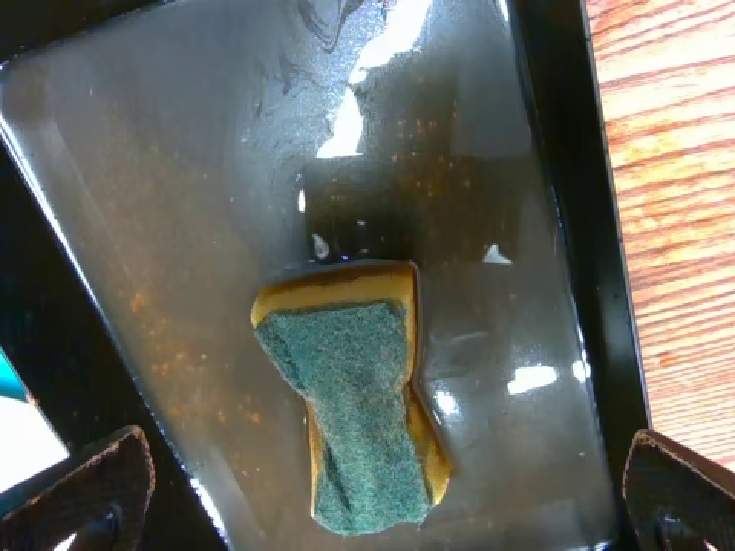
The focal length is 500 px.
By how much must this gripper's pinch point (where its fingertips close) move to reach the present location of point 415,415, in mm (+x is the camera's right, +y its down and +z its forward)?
(14, 17, 87)

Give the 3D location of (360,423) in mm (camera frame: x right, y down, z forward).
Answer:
(-2, 50, 167)

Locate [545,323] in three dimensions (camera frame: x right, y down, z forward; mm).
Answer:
(66, 18, 180)

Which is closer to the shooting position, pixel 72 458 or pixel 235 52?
pixel 72 458

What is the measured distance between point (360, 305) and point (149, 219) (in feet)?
0.274

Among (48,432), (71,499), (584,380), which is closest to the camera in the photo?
(71,499)

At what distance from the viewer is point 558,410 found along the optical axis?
19.2 cm

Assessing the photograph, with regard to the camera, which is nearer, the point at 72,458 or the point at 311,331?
the point at 72,458

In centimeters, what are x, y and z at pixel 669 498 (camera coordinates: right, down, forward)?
(4.9, 3.6, 7.9)

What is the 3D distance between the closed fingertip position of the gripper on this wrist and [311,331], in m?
0.068

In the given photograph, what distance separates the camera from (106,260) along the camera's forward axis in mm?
184

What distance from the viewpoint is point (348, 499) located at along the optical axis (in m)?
0.177

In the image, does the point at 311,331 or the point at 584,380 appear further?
the point at 584,380

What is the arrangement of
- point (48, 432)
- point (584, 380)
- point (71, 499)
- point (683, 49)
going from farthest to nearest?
point (48, 432), point (584, 380), point (683, 49), point (71, 499)

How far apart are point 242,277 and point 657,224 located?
14.8 cm

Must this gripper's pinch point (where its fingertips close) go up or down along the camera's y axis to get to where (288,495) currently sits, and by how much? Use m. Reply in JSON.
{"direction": "down", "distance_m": 0.062}

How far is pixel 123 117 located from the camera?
16.6 centimetres

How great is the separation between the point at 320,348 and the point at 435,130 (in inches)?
3.10

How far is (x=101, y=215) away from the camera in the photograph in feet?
0.584

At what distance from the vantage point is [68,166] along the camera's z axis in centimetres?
17.2

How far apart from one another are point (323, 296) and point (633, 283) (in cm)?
11.1

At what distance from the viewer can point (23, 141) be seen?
170 millimetres

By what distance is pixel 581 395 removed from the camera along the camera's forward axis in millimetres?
188

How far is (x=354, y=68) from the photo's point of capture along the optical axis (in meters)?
0.154

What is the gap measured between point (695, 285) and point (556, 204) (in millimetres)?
61

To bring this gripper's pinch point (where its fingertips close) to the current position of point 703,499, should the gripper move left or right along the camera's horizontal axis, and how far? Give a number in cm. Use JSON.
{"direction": "right", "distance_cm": 4.6}
